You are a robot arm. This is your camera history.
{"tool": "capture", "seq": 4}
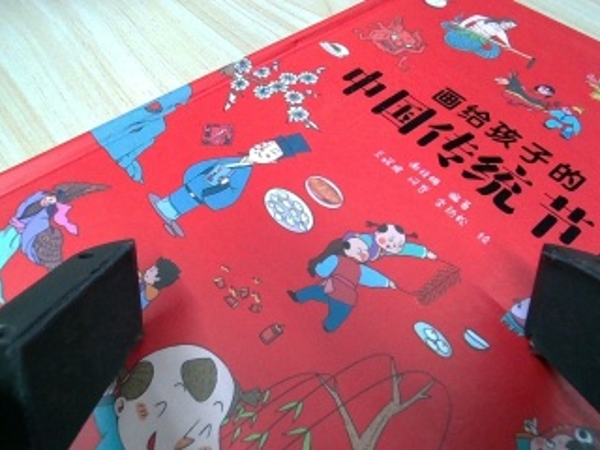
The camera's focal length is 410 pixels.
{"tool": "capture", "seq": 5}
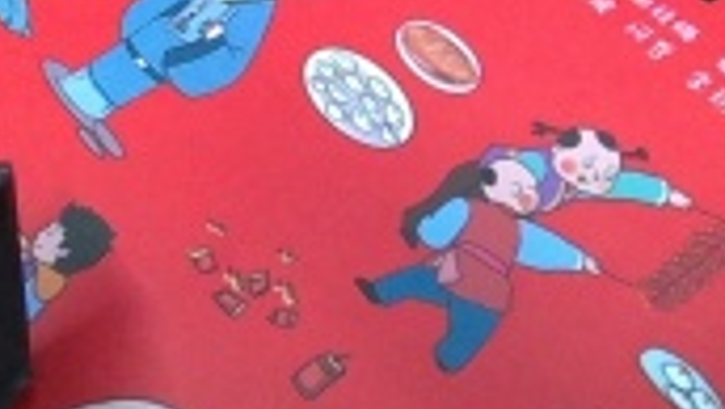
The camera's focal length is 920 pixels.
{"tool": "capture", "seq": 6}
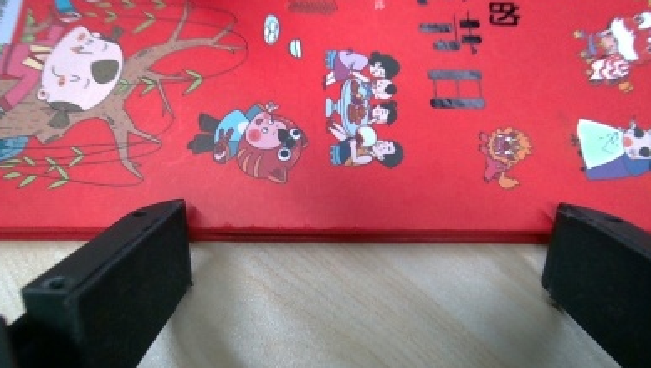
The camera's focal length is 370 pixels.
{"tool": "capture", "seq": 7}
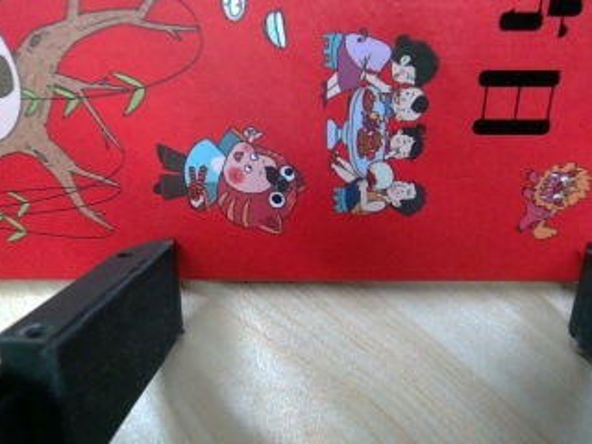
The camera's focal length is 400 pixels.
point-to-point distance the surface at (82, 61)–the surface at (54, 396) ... 2.4 in.
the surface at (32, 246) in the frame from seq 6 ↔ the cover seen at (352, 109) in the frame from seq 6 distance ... 3.5 in.
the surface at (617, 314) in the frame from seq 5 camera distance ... 4.0 in.
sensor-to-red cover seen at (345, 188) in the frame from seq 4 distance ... 4.7 in.
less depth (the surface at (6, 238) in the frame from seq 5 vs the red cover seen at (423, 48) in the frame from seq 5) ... The surface at (6, 238) in the frame from seq 5.
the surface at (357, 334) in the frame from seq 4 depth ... 3.8 in.
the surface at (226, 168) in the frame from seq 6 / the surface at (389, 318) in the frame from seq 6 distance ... 2.5 in.
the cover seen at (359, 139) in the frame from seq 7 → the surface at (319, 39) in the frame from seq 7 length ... 0.8 in.
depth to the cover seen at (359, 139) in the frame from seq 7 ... 3.2 in.
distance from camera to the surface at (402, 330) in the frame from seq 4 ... 3.8 in.
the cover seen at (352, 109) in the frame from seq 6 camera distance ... 3.8 in.
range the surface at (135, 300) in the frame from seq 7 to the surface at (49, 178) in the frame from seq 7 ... 1.5 in.
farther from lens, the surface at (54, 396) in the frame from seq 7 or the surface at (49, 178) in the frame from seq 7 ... The surface at (49, 178) in the frame from seq 7.
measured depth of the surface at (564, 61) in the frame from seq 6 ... 4.0 in.
